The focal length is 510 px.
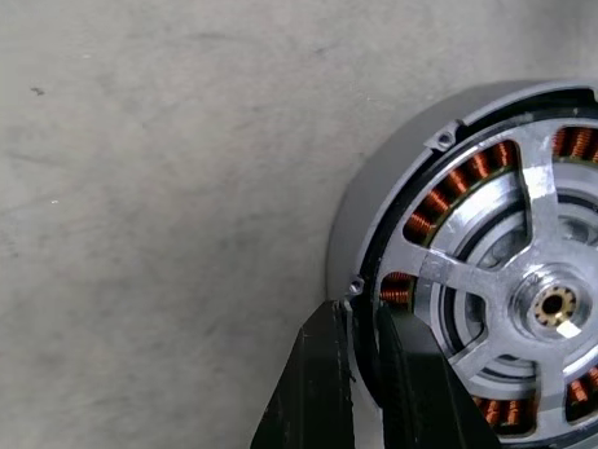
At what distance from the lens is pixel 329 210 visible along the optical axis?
0.397 ft

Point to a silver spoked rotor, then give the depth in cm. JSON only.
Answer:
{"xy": [554, 238], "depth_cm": 10.0}

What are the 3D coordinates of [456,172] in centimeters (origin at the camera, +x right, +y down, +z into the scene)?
(3.0, -1.0, 10.0)

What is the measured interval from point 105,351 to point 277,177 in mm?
52

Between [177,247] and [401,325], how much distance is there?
50 millimetres

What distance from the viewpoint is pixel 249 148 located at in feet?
0.37

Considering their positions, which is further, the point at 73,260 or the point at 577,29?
the point at 577,29

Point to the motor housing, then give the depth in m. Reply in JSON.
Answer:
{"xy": [379, 214], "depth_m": 0.096}

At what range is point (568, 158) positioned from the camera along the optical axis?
103mm

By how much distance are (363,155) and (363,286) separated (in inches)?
1.51

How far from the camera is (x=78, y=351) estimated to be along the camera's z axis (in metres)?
0.10

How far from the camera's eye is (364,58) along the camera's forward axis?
121 millimetres

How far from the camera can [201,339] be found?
0.11 m

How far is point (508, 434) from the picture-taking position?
11.7cm

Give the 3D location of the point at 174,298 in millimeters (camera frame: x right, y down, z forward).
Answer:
(-27, 16, 109)

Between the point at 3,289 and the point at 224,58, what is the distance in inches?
2.47

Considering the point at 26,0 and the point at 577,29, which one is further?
the point at 577,29

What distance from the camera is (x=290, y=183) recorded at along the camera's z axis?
0.12m

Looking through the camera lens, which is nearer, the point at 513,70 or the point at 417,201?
the point at 417,201
